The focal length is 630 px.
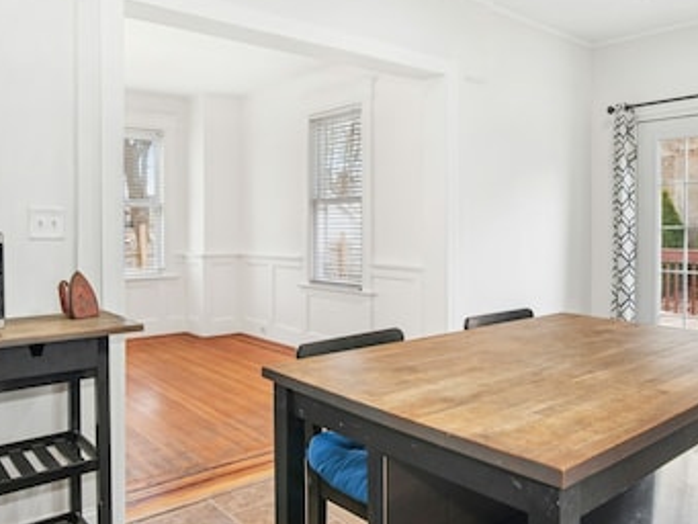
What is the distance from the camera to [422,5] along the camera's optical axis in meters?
3.61

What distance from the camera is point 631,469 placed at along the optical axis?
1096 mm

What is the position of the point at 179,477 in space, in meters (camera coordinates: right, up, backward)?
(-0.83, -1.05, -3.25)

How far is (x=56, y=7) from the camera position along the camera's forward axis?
95.4 inches

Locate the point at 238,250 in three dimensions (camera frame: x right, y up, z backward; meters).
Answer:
(-1.21, 0.14, -7.06)

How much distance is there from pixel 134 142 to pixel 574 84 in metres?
4.50

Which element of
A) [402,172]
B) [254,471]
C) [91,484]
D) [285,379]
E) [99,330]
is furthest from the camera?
[402,172]

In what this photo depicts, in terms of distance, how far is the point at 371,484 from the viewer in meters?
1.28

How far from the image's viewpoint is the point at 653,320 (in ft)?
15.5

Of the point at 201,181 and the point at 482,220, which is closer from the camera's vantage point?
the point at 482,220

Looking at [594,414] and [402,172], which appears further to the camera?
[402,172]

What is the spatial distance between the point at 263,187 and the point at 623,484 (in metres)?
5.94

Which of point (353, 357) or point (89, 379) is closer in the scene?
point (353, 357)

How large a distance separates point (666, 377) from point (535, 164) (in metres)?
3.30

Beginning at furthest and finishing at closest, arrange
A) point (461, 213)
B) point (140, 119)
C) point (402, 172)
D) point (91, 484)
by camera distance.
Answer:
point (140, 119) > point (402, 172) > point (461, 213) > point (91, 484)

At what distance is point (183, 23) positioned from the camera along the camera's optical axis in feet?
9.13

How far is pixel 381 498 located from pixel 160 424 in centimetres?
308

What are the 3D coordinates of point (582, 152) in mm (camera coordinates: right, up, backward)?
(1880, 886, -4932)

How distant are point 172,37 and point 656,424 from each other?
447 centimetres

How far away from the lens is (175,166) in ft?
22.9

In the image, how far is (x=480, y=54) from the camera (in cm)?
400

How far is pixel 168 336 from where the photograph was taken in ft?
22.9

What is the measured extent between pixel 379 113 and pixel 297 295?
2029 mm
